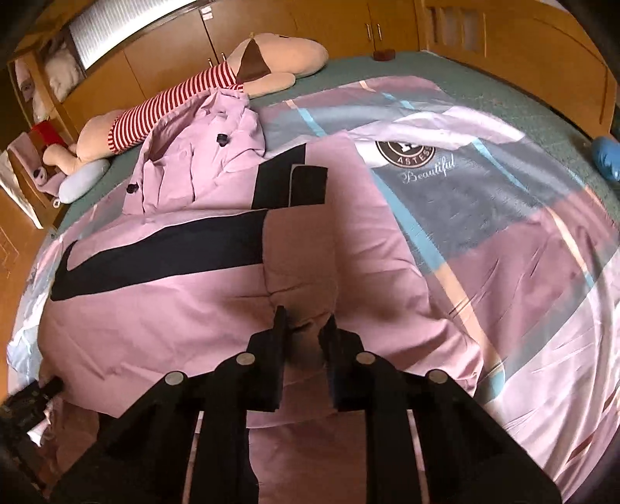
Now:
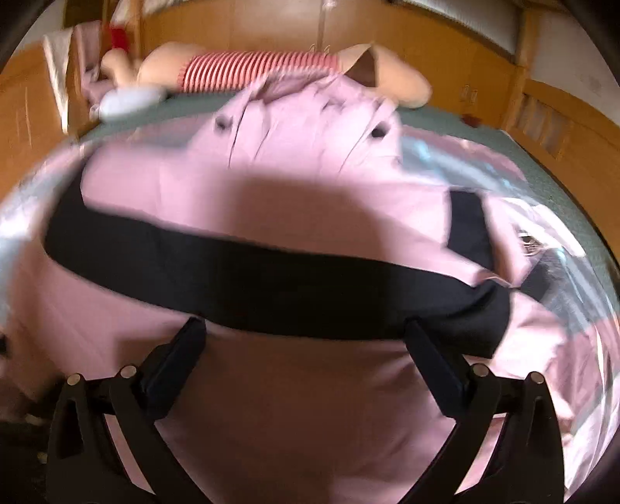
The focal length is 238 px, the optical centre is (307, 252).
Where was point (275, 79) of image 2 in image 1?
[162, 126]
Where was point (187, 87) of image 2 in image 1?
[121, 150]
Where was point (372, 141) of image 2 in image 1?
[225, 148]
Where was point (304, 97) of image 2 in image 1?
[195, 125]
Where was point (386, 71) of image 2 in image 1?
[270, 56]
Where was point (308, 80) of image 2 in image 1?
[195, 107]
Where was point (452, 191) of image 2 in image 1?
[262, 163]
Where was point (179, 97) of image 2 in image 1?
[119, 160]
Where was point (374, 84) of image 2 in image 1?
[266, 72]
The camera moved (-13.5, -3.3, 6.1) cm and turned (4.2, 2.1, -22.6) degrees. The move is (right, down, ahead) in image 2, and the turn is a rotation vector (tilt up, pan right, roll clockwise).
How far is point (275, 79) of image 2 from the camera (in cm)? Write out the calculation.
Same point in image 1: (162, 126)
Lens distortion: too large to triangulate
Depth ≈ 29.9 cm
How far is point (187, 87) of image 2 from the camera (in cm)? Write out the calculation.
Same point in image 1: (121, 150)
Lens distortion: too large to triangulate
Depth ≈ 59.7 cm
